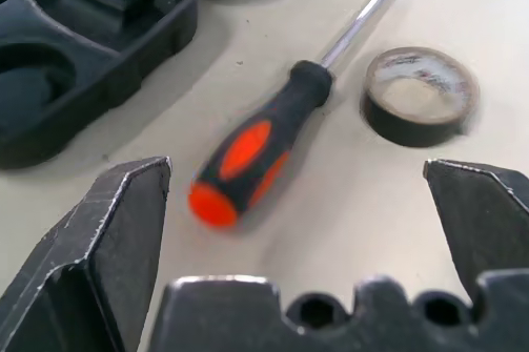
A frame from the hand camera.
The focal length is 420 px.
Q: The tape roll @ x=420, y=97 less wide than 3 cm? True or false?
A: false
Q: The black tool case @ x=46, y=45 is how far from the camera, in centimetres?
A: It's 19.1 cm away.
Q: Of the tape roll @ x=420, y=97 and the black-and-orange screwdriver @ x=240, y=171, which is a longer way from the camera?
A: The tape roll is farther.
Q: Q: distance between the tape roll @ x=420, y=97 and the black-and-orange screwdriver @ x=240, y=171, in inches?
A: Approximately 3.8 in.
